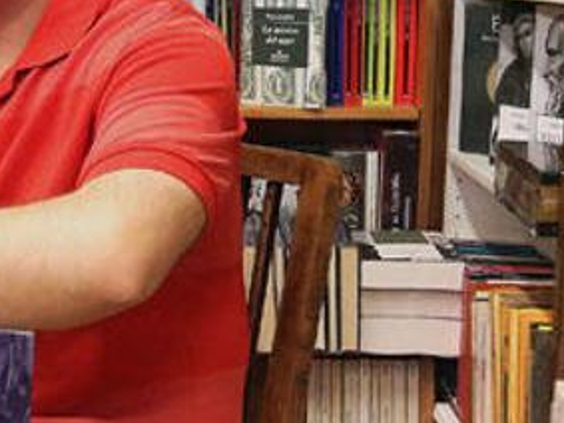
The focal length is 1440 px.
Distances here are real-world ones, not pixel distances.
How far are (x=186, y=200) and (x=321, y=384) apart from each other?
4.95 feet

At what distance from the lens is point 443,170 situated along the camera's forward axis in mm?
2833

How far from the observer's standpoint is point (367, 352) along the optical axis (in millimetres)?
2551

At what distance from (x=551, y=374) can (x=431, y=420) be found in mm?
753

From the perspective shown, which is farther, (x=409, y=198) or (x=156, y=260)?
(x=409, y=198)

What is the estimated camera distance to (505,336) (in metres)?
2.20

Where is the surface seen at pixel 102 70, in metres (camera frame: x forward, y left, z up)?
(1.45, 0.18, 0.14)

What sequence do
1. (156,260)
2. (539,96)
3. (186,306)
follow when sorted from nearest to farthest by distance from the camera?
(156,260) < (186,306) < (539,96)

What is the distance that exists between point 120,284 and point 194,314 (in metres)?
0.32

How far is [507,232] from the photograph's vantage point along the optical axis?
106 inches

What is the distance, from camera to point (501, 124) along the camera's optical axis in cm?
232

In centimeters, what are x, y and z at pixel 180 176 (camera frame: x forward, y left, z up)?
(125, 9, 3)

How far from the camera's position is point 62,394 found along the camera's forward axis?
145 centimetres

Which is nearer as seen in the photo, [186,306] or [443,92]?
[186,306]

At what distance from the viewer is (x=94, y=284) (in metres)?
1.16

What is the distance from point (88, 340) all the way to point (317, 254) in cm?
27

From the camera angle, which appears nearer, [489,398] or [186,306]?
[186,306]

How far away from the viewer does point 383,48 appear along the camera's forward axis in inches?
111

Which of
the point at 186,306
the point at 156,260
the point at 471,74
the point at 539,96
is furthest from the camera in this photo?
the point at 471,74

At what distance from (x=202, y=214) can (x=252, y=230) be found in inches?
57.9

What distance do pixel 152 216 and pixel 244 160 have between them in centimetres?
53

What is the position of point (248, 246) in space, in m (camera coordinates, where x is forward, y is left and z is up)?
(2.63, 0.06, -0.06)

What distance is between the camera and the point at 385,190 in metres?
2.85
